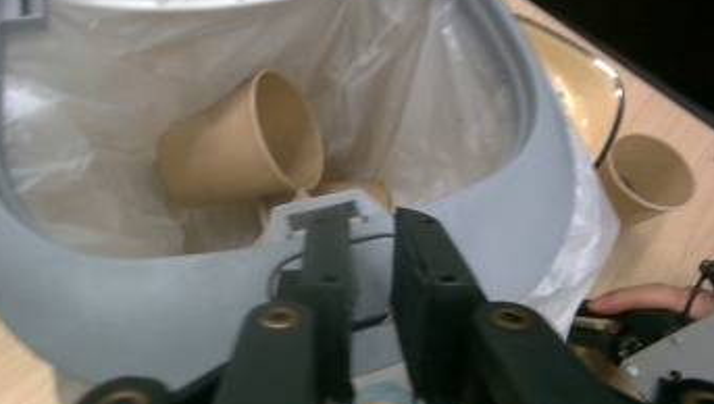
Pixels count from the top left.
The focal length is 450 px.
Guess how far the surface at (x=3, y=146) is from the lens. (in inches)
5 inches
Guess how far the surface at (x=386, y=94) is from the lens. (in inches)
10 inches
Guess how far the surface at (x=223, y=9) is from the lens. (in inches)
8 inches
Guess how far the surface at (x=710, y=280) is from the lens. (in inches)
12 inches
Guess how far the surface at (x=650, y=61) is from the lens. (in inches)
43 inches
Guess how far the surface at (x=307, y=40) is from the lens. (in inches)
10 inches
